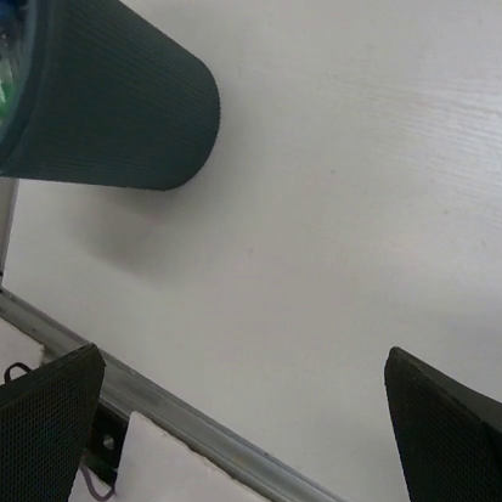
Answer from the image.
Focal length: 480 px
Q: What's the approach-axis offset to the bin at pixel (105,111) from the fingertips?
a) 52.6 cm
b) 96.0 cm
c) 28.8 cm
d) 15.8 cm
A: c
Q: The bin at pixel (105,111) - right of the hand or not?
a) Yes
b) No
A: b
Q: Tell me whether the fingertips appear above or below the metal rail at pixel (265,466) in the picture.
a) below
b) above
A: b
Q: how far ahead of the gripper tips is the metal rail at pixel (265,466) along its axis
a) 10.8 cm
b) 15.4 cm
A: a
